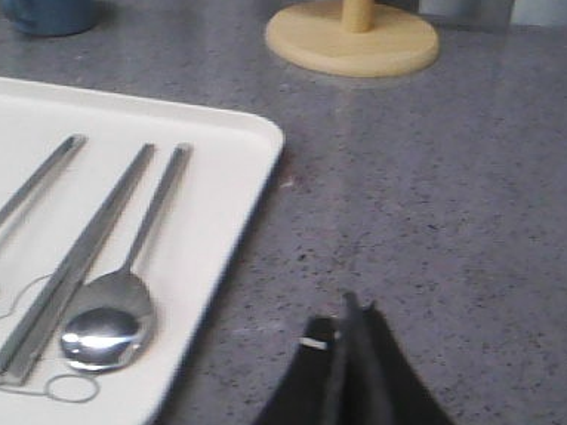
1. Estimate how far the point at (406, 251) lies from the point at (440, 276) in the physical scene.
It comes to 25 millimeters.
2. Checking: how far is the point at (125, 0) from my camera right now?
The camera is 680 millimeters from the point at (125, 0).
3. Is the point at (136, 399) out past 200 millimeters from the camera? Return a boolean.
true
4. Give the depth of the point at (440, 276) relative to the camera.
Its depth is about 362 millimeters.
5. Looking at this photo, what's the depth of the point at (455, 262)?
371 millimeters.
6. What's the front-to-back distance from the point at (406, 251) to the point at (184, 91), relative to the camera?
by 150 millimeters
